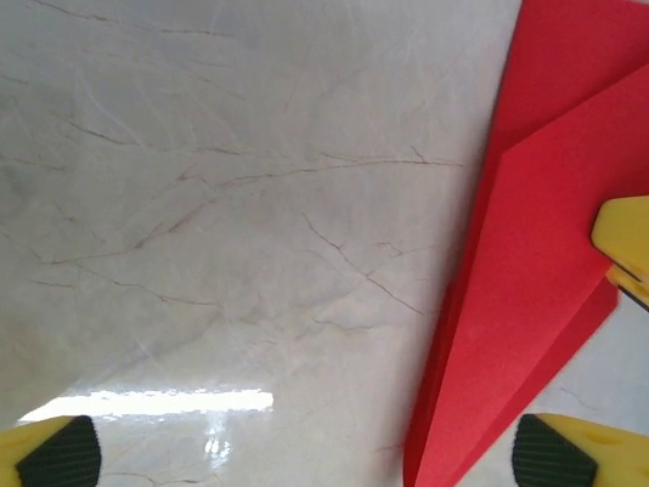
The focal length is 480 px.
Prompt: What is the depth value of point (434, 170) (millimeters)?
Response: 154

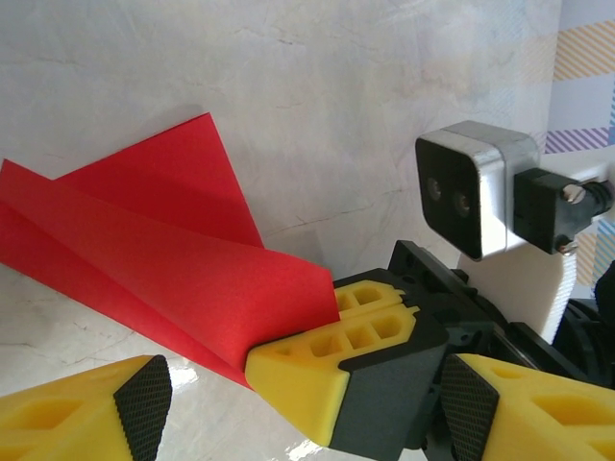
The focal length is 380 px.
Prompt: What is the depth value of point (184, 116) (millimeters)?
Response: 129

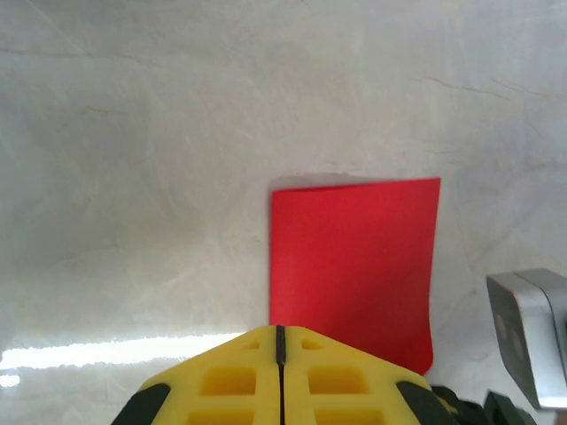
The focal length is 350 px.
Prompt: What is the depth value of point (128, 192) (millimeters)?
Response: 109

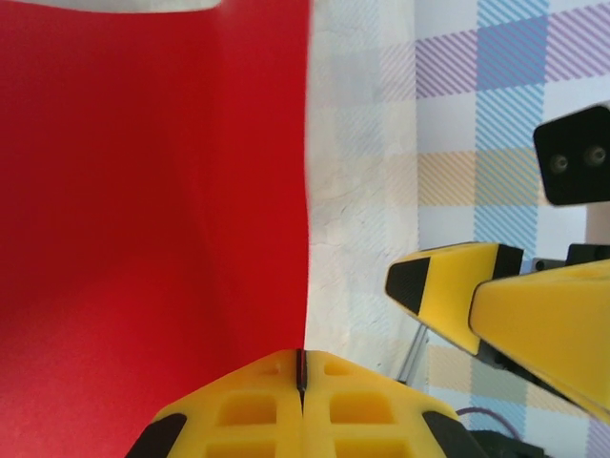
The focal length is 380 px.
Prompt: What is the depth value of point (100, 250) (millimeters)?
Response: 113

